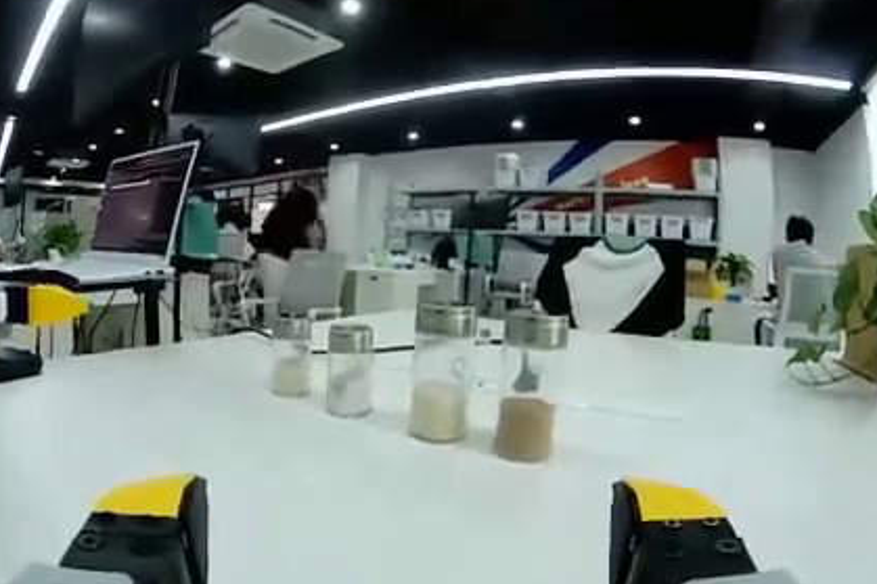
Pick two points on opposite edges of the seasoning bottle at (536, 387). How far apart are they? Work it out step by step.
Actual size ≈ 4.7 cm
Edges: (501, 384), (558, 389)
Size in pixels = √((558 − 501)² + (389 − 384)²) = 57 px
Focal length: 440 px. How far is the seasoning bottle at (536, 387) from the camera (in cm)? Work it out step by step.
Depth = focal length × actual size / size in pixels = 440 × 4.7 / 57 = 36.3 cm
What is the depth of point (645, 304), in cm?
101.6
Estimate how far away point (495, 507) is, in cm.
27.0
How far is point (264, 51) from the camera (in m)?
3.080
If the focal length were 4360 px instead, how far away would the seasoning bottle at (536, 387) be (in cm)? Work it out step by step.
Depth = focal length × actual size / size in pixels = 4360 × 4.7 / 57 = 359.5 cm
